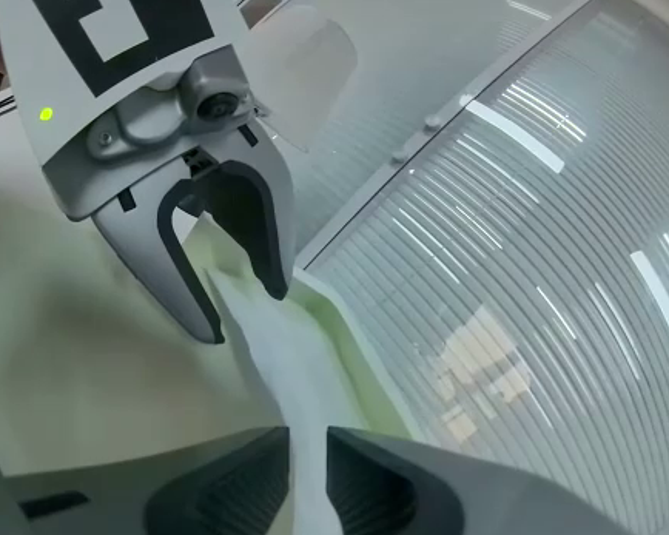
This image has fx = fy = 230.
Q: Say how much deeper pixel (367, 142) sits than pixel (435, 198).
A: roughly 2.6in
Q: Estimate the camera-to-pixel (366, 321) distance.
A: roughly 16.2in
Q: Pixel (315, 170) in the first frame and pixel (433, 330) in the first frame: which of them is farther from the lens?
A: pixel (315, 170) in the first frame
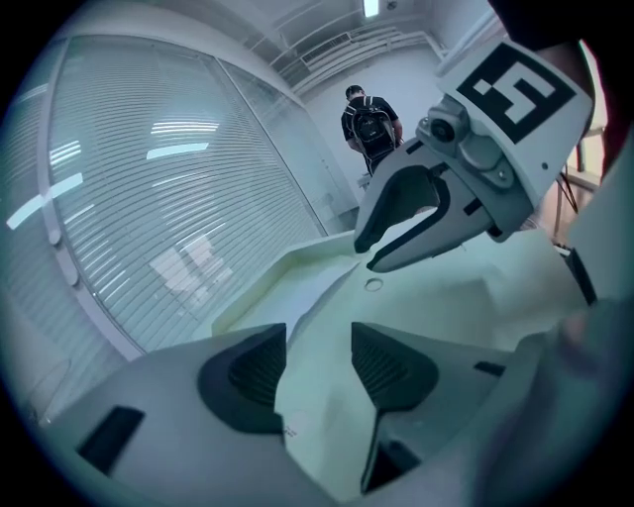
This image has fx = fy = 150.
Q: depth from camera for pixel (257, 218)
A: roughly 21.3in
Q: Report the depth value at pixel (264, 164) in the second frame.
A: roughly 26.0in
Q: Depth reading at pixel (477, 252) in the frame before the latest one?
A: roughly 14.2in
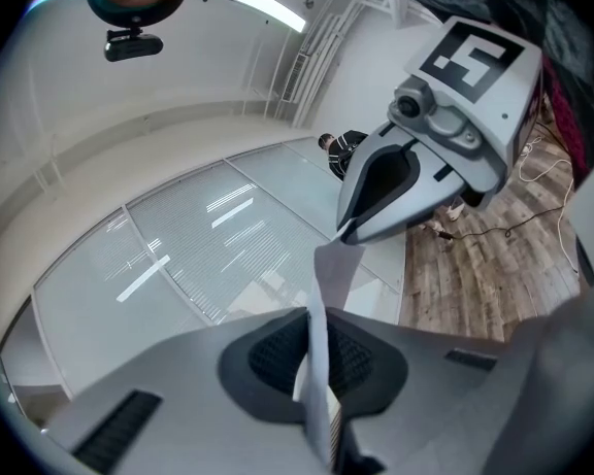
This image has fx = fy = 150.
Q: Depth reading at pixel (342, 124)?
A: roughly 86.5in
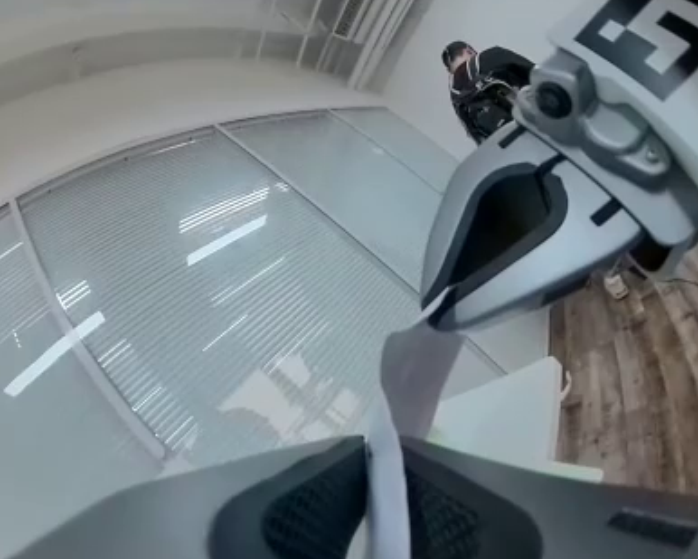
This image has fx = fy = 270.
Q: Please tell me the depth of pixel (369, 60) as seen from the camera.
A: roughly 88.0in
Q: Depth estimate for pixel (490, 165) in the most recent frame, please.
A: roughly 4.8in
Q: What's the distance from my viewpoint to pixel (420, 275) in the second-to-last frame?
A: roughly 43.5in
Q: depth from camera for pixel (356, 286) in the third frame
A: roughly 42.8in
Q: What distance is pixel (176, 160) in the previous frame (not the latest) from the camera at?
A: roughly 44.6in
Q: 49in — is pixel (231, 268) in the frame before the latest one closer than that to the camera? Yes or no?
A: yes
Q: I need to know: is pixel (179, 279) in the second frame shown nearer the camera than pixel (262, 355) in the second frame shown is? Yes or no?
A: no
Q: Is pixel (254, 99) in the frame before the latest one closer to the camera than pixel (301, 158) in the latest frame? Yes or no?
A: no
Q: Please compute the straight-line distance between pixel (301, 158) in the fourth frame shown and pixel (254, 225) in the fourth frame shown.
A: roughly 22.5in
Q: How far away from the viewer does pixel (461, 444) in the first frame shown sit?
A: roughly 11.8in
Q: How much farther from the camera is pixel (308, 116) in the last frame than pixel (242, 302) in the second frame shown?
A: 57.0in
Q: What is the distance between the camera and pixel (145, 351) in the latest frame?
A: roughly 23.7in
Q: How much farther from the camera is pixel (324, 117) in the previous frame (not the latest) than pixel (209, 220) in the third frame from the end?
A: 76.0in
